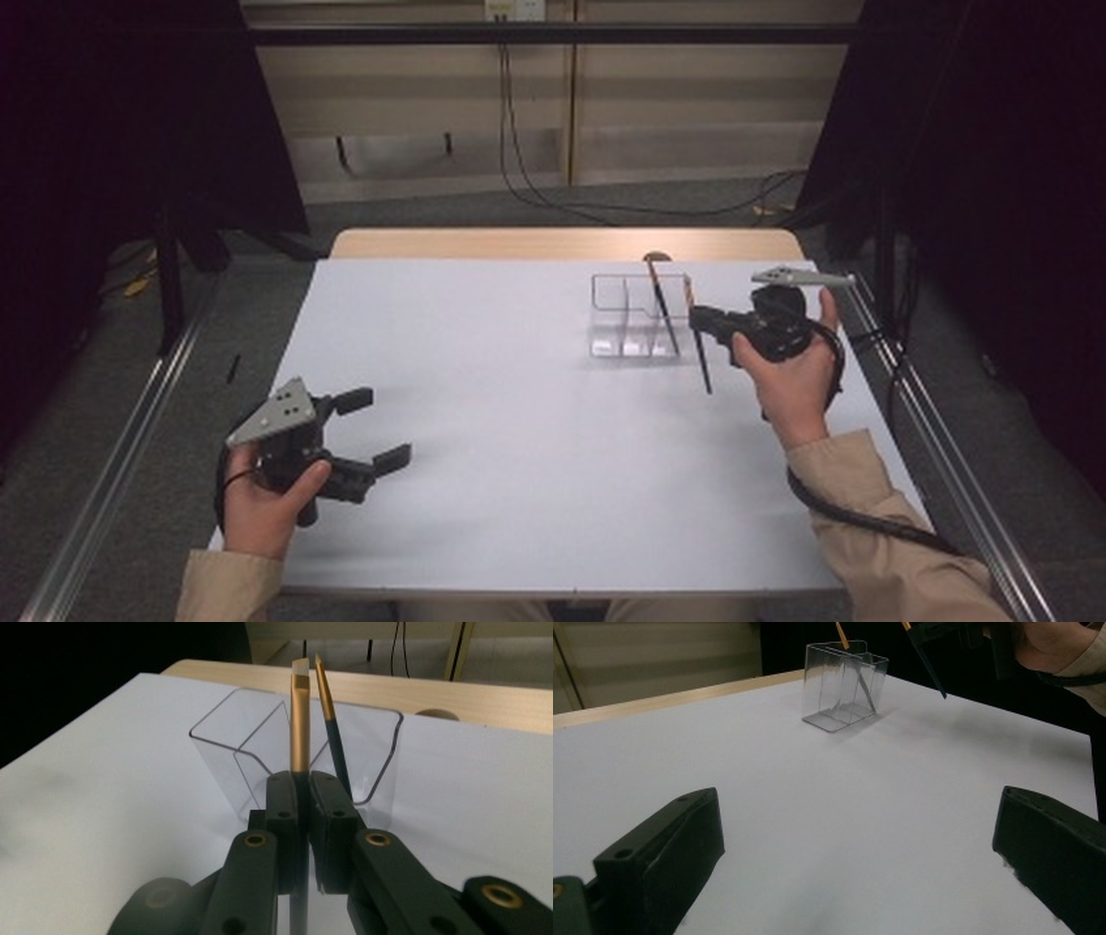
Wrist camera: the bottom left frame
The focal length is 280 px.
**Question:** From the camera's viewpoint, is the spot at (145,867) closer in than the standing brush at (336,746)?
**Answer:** no

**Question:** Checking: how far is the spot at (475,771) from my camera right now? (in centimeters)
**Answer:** About 23.7 centimeters.

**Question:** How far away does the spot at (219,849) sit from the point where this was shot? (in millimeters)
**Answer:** Around 246 millimeters.

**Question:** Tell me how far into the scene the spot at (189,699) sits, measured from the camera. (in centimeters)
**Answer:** Its depth is about 44.8 centimeters.

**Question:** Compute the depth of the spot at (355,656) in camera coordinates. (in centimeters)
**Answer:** Roughly 174.9 centimeters from the viewpoint.

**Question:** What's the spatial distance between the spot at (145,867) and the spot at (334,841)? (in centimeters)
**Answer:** It's about 22.9 centimeters.

